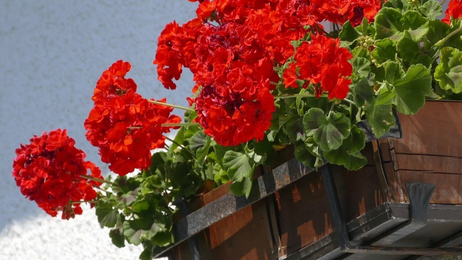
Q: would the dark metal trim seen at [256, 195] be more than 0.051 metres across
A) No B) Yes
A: A
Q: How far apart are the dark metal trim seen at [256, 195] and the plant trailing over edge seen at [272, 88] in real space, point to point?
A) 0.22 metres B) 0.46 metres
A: A
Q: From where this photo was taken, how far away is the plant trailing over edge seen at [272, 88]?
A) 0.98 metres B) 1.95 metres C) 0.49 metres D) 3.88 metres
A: B
